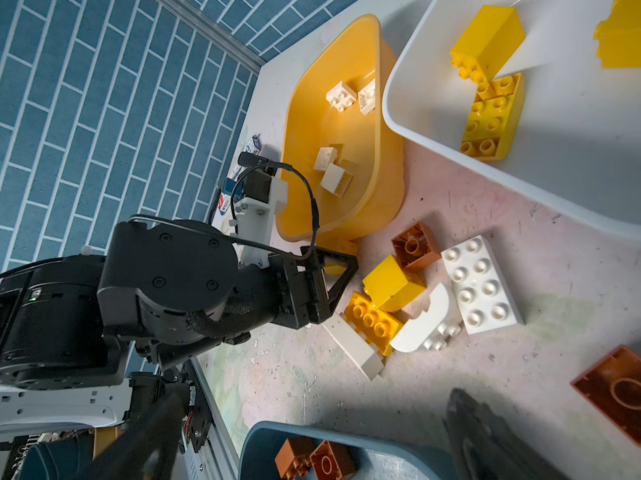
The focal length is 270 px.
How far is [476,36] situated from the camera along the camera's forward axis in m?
0.244

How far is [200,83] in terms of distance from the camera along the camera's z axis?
72.2cm

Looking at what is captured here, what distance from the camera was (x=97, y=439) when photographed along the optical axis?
0.667 metres

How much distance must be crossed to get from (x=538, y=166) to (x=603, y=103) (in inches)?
1.88

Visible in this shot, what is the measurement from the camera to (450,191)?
259 mm

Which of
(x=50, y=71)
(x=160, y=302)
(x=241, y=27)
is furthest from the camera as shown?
(x=241, y=27)

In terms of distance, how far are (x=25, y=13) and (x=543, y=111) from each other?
86.2 cm

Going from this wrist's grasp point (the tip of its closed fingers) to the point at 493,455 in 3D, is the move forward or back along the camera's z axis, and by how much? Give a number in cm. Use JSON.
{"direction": "back", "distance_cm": 2.2}

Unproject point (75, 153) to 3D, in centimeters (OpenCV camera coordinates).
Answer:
(-55.6, -18.4, 59.6)

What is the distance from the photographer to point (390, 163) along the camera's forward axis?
26.2cm

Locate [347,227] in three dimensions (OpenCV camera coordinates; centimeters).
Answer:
(2.6, -1.1, 27.3)

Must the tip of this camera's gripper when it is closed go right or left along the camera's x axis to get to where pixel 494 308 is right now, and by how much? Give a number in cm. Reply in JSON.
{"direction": "right", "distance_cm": 12.3}

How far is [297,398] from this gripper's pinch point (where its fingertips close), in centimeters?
27.5

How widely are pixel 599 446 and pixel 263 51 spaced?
0.873m

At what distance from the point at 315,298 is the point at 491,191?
168 millimetres

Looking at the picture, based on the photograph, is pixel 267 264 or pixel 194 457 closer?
pixel 267 264

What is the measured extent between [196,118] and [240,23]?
24.2 cm

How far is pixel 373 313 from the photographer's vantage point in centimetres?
27.4

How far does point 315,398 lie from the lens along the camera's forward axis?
31.1cm

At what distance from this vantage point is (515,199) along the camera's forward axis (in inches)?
8.58

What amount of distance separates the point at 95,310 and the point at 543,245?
298mm

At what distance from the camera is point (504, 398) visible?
0.616ft

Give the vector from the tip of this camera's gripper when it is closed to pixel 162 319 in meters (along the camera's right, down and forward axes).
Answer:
(-0.083, -0.012, 0.052)

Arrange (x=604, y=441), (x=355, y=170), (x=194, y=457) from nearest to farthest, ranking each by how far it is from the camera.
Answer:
1. (x=604, y=441)
2. (x=355, y=170)
3. (x=194, y=457)

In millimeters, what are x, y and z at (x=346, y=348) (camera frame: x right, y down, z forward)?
(24, 97, 256)

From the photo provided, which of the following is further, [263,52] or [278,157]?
[263,52]

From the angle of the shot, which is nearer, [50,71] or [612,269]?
[612,269]
